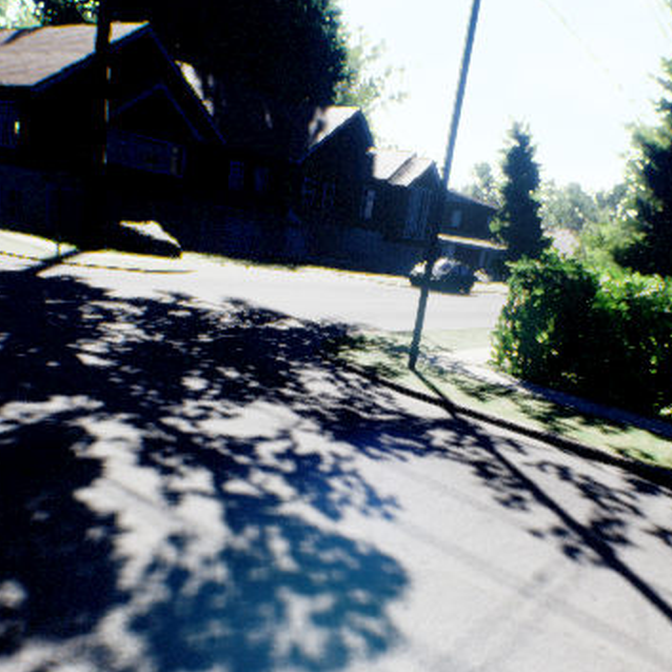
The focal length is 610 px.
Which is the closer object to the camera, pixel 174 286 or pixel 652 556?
pixel 652 556

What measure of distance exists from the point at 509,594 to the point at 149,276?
17197 millimetres

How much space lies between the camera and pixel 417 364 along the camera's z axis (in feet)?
39.4

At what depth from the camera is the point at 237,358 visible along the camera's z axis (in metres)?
10.6

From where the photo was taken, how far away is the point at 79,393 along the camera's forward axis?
771 cm

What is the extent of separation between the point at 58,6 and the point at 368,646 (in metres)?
67.8

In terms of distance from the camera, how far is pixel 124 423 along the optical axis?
6.90m

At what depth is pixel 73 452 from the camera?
5980mm

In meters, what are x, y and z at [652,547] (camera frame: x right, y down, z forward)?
(3.06, 2.05, 5.38)

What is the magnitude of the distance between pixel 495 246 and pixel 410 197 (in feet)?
61.7

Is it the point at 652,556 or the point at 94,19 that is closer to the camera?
the point at 652,556

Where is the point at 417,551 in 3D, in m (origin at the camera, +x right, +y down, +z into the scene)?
(0.68, 1.78, 4.80)

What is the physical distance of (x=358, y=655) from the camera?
3472mm

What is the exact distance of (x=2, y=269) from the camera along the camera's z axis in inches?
645

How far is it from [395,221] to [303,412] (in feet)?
118

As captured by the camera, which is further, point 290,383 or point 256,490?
point 290,383

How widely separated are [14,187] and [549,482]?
104ft

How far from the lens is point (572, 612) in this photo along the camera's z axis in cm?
415

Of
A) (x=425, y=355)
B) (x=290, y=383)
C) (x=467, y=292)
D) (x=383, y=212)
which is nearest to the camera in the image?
(x=290, y=383)

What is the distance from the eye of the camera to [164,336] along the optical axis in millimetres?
11541

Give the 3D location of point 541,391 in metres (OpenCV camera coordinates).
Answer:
(3.97, 1.08, 11.27)

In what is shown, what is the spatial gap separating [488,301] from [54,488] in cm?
2873

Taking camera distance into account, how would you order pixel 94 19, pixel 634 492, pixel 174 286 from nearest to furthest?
pixel 634 492 < pixel 174 286 < pixel 94 19
